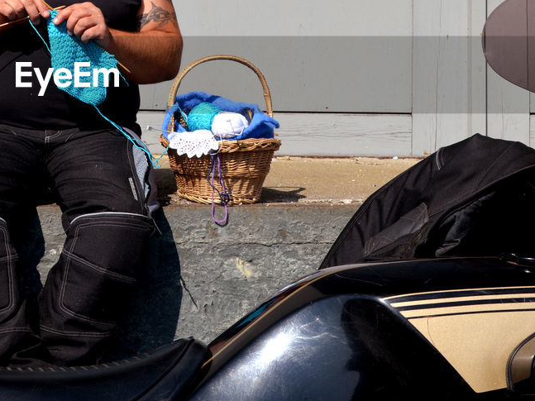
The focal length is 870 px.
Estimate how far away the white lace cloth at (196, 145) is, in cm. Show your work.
Opposite edges: (167, 146), (219, 142)
Real size ≈ 14.2 cm
Size in the image = √((219 − 167)² + (146 − 142)²) = 52 px
Distance = focal length × real size ÷ size in the image = 870 × 14.2 ÷ 52 = 237.6 cm
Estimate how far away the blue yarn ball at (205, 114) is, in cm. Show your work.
Opposite edges: (188, 113), (219, 112)
Real size ≈ 9.1 cm
Size in the image = √((219 − 188)² + (113 − 112)²) = 31 px
Distance = focal length × real size ÷ size in the image = 870 × 9.1 ÷ 31 = 255.4 cm
